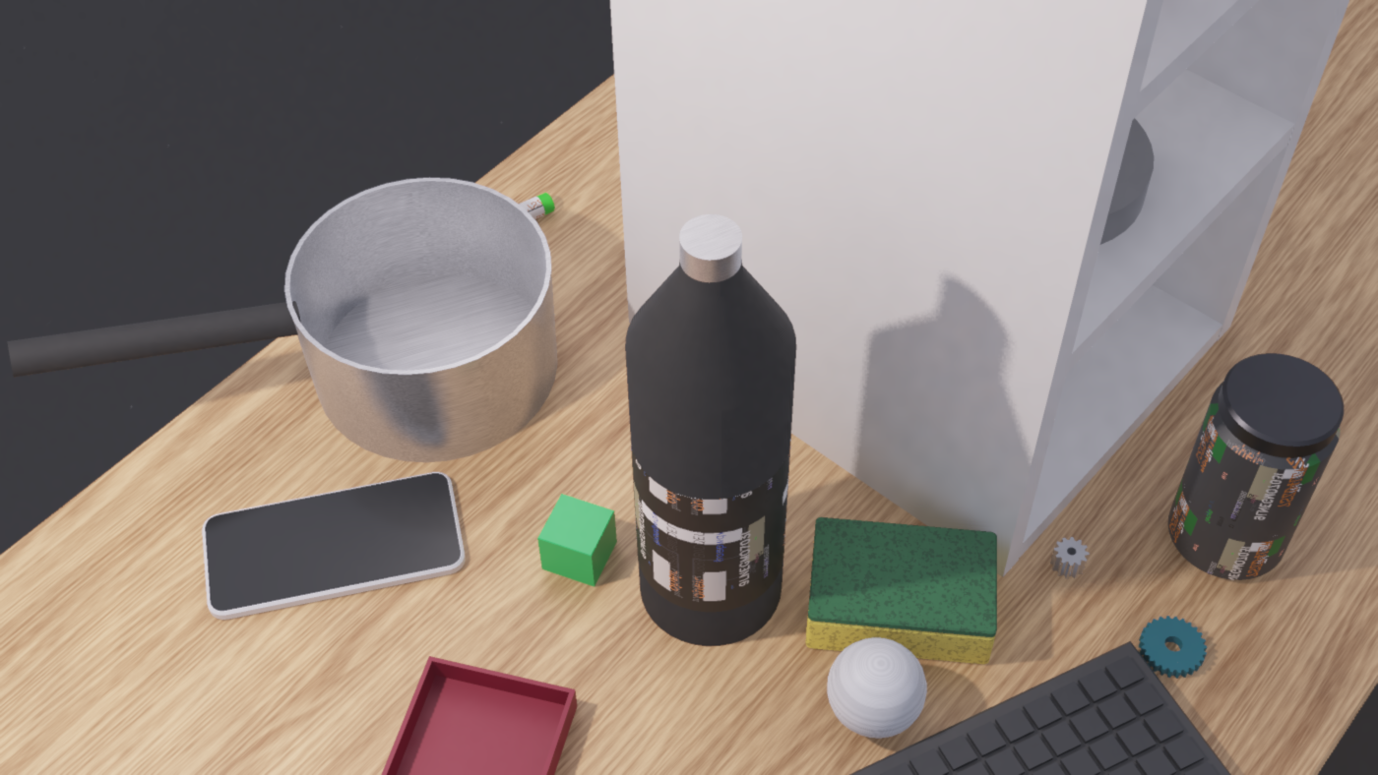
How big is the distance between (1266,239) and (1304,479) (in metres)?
0.317

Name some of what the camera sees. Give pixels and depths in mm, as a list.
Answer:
- gear (1169, 658): 1015 mm
- bottle (711, 441): 869 mm

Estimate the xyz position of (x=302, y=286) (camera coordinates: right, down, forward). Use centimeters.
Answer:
(-25.3, -6.6, 112.2)

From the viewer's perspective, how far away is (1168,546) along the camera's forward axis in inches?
42.22

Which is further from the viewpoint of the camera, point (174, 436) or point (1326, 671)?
point (174, 436)

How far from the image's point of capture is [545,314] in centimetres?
109.5

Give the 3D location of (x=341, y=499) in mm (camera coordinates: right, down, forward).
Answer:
(-222, 71, 1091)

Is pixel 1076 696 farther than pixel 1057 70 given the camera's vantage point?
Yes

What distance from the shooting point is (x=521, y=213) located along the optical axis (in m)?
1.130

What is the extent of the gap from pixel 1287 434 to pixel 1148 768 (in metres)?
0.203

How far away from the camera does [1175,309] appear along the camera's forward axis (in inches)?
46.17

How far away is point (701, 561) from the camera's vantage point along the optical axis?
0.957 metres

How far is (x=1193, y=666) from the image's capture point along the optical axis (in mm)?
1011

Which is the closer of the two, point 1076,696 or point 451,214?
point 1076,696

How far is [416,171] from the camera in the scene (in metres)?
2.323

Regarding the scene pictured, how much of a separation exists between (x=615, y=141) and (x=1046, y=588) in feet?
1.599

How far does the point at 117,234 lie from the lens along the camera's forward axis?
2.255 metres

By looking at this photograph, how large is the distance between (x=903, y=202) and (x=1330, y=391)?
27.7 cm
